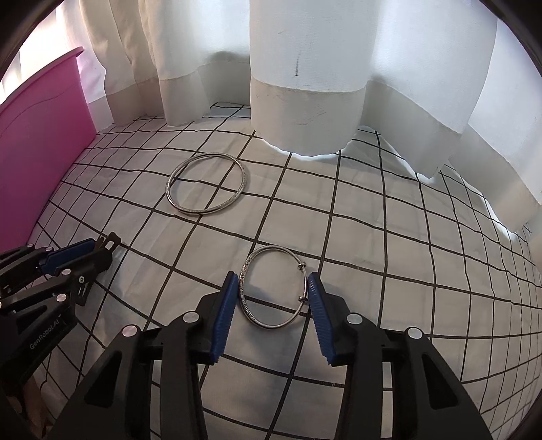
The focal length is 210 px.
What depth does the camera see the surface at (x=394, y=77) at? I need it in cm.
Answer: about 15.6 cm
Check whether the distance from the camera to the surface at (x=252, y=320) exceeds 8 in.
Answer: no
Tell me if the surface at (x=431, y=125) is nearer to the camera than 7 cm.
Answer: no
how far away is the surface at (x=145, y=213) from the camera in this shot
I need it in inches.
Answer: about 6.1 in
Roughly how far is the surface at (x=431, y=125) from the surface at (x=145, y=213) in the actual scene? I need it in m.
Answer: about 0.275 m
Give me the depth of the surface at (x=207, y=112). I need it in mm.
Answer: about 245 mm
